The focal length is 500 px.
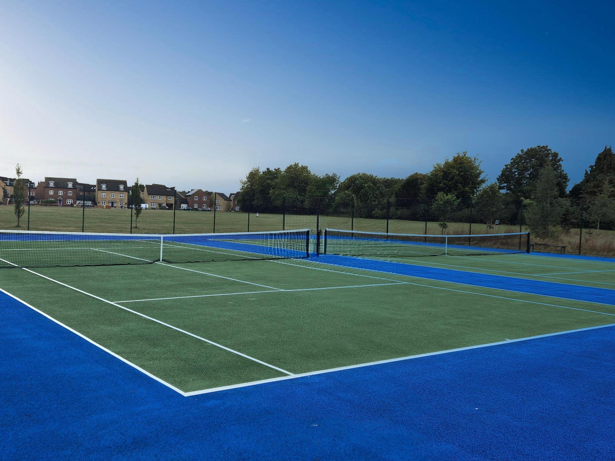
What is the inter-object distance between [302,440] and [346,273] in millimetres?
11665

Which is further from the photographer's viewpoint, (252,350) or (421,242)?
(421,242)

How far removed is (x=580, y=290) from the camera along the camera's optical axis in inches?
544

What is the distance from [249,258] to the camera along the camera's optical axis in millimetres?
19876

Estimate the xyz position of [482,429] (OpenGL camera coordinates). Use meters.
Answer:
(1.53, -1.75, -4.44)

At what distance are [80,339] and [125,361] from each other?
1341 millimetres

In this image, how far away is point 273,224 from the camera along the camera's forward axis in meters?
40.0

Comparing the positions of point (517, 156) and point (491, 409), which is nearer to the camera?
point (491, 409)

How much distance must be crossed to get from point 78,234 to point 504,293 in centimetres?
1248

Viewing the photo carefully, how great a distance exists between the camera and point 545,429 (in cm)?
454

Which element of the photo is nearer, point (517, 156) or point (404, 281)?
point (404, 281)

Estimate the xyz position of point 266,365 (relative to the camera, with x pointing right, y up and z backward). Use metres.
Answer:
(-0.49, -1.64, -6.04)

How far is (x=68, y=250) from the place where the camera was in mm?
20918

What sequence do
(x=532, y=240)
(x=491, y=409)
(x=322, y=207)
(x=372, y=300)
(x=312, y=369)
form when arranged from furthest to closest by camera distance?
(x=322, y=207) → (x=532, y=240) → (x=372, y=300) → (x=312, y=369) → (x=491, y=409)

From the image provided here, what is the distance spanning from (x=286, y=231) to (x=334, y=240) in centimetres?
1350

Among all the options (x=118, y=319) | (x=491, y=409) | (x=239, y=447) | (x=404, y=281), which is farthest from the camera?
(x=404, y=281)

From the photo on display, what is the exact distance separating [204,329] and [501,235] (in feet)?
76.2

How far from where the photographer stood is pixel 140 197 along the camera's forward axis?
3584cm

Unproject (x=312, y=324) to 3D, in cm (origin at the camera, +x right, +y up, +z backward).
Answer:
(7, -157, -841)

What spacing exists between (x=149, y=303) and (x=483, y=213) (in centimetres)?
2979

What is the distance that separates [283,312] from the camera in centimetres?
930

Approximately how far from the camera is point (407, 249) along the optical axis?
90.2ft

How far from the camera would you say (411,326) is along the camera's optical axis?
8.54 meters
